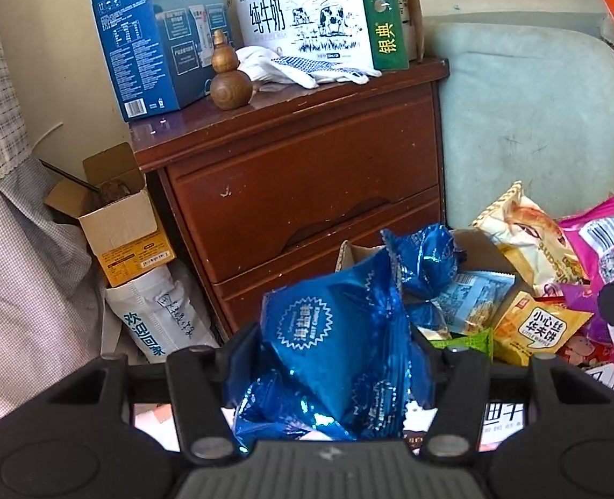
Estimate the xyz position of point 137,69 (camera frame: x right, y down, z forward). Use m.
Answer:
(-0.277, -0.284, 0.557)

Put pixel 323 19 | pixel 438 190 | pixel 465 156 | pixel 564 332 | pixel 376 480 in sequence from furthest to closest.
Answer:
pixel 438 190 → pixel 465 156 → pixel 323 19 → pixel 564 332 → pixel 376 480

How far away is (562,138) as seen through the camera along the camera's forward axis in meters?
0.429

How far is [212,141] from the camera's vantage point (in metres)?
0.459

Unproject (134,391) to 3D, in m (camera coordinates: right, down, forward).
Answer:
(-0.042, 0.035, 0.087)

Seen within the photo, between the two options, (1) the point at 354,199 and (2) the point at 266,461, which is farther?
(1) the point at 354,199

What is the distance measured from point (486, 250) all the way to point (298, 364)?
297mm

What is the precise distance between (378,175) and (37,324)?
22.41 inches

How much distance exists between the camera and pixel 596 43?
338 mm

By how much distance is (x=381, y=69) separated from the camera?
521 mm

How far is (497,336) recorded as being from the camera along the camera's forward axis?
269mm

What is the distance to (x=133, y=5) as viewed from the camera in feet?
1.610

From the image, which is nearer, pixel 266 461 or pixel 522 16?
pixel 266 461

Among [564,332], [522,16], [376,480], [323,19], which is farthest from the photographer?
[522,16]

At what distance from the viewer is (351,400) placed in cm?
11.3

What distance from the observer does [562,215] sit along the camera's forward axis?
18.72 inches

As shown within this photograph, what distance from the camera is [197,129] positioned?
1.462ft

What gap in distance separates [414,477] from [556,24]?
1.542m

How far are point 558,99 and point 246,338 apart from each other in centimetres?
49.2

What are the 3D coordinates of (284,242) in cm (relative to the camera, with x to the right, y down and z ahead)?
(-3.3, -1.0, 58.4)

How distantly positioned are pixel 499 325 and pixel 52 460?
0.299 m

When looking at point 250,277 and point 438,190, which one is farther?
point 438,190

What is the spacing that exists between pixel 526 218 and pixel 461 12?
3.079 feet
